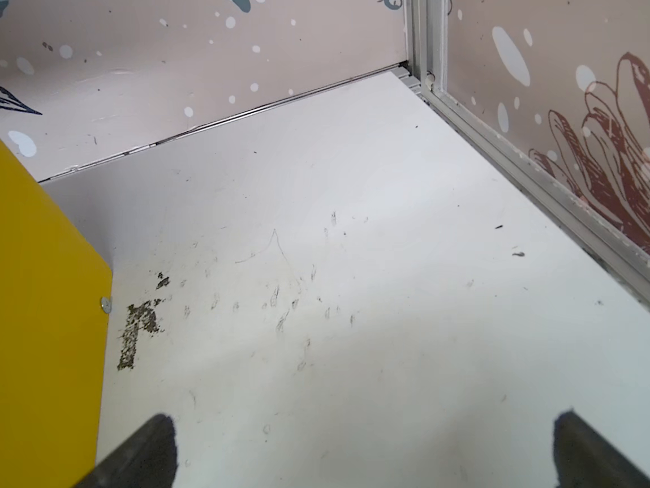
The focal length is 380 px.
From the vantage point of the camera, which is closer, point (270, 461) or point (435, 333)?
point (270, 461)

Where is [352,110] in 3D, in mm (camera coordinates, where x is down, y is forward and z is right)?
(-132, 391, 30)

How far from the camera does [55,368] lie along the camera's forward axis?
0.684ft

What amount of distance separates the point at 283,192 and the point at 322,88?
20.8cm

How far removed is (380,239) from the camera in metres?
0.275

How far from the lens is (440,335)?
0.723ft

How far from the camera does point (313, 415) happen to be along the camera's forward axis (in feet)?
0.685

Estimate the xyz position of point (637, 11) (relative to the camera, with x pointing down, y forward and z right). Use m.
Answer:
(-0.133, 0.205, 0.190)

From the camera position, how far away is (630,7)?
0.683 feet

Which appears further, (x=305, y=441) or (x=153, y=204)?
(x=153, y=204)

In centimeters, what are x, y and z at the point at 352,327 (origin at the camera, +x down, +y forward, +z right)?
(4.6, 23.5, 1.8)

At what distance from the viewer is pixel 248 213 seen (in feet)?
1.053

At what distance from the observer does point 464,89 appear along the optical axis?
0.426 m

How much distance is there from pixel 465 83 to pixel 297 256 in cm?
29.4

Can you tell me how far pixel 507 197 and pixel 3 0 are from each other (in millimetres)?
461

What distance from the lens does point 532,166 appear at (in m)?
0.356

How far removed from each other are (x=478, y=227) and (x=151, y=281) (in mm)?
237

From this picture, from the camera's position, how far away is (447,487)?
0.576 ft

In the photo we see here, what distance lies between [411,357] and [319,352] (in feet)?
0.173

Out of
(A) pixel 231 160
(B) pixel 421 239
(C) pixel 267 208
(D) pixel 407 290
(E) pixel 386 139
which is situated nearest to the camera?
(D) pixel 407 290

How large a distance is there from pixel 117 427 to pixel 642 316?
292 millimetres

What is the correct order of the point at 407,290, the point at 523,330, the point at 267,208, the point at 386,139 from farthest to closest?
the point at 386,139
the point at 267,208
the point at 407,290
the point at 523,330

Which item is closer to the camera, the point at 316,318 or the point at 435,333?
the point at 435,333
